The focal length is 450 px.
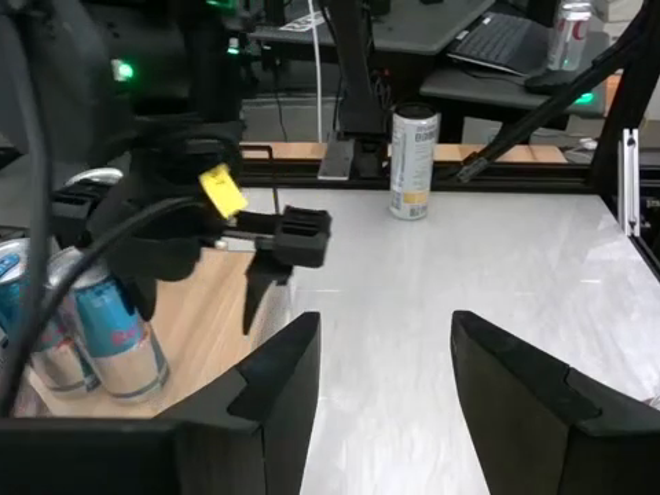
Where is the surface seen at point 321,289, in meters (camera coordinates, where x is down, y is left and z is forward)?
(0.050, 0.010, 0.530)

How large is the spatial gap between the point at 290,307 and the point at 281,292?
0.028 m

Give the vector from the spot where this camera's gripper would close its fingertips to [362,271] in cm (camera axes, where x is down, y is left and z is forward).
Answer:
(1.0, -2.7, 44.2)

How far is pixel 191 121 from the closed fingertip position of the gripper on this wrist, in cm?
16.8

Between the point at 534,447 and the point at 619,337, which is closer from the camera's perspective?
the point at 534,447

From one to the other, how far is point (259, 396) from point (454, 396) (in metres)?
0.381

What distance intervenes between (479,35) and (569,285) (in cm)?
75.7

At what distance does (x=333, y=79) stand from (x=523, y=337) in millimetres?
762

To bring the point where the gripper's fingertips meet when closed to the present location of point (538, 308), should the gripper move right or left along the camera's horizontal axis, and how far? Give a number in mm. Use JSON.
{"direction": "right", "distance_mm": 219}

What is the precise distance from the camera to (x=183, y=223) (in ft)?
0.781

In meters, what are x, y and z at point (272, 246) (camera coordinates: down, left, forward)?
(0.000, 0.035, 0.275)

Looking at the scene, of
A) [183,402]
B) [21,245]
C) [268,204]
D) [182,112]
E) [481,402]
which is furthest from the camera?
[268,204]

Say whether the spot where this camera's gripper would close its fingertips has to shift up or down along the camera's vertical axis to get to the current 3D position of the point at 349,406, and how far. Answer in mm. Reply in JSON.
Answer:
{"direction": "down", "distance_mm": 125}

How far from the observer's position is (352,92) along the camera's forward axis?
0.608 m

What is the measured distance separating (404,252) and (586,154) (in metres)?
0.395

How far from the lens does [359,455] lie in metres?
0.367

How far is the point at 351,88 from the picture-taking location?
601mm

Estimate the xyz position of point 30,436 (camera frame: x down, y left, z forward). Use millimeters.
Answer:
(15, 24, 36)

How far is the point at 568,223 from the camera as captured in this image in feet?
1.991

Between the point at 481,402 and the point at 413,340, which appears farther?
the point at 413,340

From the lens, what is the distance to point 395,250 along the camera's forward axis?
0.580 metres

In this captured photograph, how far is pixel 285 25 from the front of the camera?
40.16 inches

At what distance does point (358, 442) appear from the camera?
0.377 m

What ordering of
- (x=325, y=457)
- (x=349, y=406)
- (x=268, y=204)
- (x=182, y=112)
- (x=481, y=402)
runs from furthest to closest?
(x=268, y=204) > (x=349, y=406) > (x=325, y=457) > (x=182, y=112) > (x=481, y=402)

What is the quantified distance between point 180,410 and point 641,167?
82.4 centimetres

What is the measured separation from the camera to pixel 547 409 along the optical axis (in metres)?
0.063

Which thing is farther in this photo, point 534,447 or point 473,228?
point 473,228
